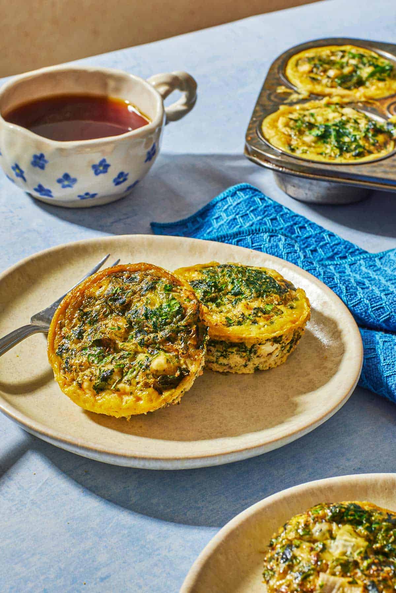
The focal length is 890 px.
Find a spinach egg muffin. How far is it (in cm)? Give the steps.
Position in the image: (127, 340)
Edge pixels: (57, 381), (198, 301)
Size in pixels = sqrt((198 - 57)^2 + (381 - 301)^2) = 162 px
Physical size ≈ 7.0 cm
Depth = focal length * physical size / size in pixels = 890 * 7.0 / 162 = 38.5 cm
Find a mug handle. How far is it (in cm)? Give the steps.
Position in the image: (176, 85)
Edge pixels: (167, 72), (185, 114)
Size in pixels = sqrt((185 - 167)^2 + (114 - 72)^2) = 46 px
Physical size ≈ 2.8 cm
Depth = focal length * physical size / size in pixels = 890 * 2.8 / 46 = 54.2 cm
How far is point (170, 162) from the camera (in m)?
0.565
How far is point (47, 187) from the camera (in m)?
0.489
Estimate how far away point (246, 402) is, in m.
0.396
